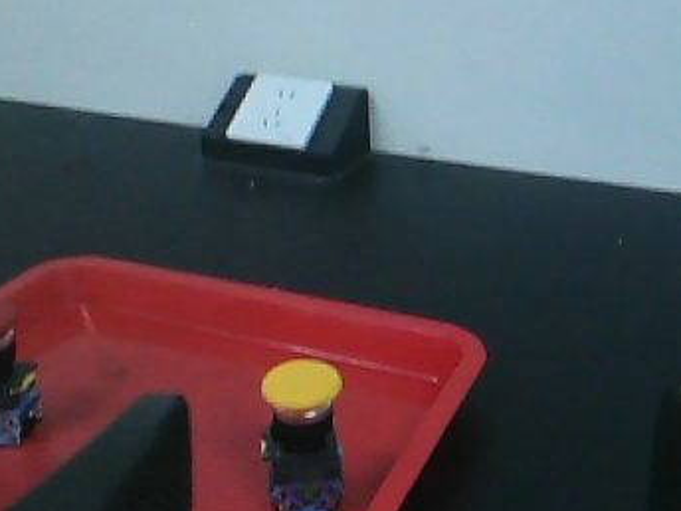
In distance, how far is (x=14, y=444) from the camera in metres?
0.570

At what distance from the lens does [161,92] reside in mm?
1099

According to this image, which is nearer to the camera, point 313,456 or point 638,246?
point 313,456

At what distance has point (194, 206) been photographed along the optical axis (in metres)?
0.885

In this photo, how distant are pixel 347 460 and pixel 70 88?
29.44 inches

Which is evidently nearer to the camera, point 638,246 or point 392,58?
point 638,246

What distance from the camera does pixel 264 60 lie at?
1023 mm

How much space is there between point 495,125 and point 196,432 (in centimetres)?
48.7

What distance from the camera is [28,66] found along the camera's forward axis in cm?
116.6

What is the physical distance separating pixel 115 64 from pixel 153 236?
1.163ft

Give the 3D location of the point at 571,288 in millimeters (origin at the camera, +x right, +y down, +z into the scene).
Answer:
(172, 25, 724)

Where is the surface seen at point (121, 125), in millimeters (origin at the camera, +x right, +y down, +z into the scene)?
(-238, -143, 1097)

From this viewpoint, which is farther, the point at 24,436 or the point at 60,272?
the point at 60,272

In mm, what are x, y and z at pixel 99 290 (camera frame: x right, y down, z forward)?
(-168, 24, 710)

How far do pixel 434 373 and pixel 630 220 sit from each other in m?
0.311

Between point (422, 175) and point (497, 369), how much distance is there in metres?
0.349

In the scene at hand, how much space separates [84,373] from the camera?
0.640 meters

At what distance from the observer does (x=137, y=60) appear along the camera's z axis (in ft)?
3.593

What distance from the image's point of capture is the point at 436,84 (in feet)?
3.115

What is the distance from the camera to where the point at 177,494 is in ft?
0.372

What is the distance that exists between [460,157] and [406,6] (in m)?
0.156

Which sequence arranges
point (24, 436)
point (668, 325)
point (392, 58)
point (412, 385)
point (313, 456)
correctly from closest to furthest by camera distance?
point (313, 456)
point (24, 436)
point (412, 385)
point (668, 325)
point (392, 58)

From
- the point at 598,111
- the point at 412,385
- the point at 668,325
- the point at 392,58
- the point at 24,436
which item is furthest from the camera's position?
the point at 392,58
